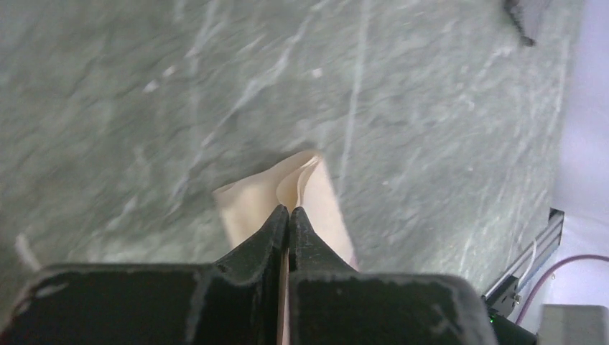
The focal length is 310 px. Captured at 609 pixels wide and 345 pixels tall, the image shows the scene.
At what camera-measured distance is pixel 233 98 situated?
16.2cm

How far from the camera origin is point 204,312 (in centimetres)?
3.3

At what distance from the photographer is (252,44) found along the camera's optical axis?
161 mm

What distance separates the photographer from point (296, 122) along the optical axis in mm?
188

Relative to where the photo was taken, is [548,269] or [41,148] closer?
[41,148]

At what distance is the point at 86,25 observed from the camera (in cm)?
12.1

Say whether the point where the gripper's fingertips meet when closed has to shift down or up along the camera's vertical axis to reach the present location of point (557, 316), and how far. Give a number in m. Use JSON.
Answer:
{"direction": "down", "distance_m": 0.044}

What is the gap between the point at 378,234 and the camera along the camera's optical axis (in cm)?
25.9

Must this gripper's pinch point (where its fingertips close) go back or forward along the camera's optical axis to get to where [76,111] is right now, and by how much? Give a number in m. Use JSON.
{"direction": "back", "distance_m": 0.024}

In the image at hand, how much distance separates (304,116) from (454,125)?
0.561 feet

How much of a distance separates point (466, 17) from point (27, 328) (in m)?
0.32

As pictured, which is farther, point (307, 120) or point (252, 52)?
point (307, 120)

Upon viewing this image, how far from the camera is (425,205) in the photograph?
0.29 m

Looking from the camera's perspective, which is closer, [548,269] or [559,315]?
[559,315]

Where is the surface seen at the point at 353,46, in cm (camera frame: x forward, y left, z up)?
(19.9, -3.2, 8.2)

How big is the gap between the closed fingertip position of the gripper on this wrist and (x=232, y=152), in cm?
4.8

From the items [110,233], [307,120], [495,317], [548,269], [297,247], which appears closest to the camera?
[297,247]

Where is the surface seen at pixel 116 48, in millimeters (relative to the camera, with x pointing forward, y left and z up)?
(128, 78, 53)

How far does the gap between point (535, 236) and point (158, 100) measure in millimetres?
592

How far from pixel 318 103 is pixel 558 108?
425 millimetres

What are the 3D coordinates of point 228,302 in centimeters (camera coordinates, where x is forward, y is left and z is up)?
(4.3, 1.0, -1.8)

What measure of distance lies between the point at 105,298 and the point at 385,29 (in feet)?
0.74

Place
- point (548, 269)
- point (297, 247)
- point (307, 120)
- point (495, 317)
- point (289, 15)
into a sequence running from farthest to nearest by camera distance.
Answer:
point (548, 269), point (495, 317), point (307, 120), point (289, 15), point (297, 247)

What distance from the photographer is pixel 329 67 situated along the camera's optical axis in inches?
7.56

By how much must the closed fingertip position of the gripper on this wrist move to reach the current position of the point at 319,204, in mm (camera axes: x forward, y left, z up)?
(61, -17, -3)

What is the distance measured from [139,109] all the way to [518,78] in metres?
0.38

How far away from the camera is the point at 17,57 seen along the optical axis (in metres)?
0.11
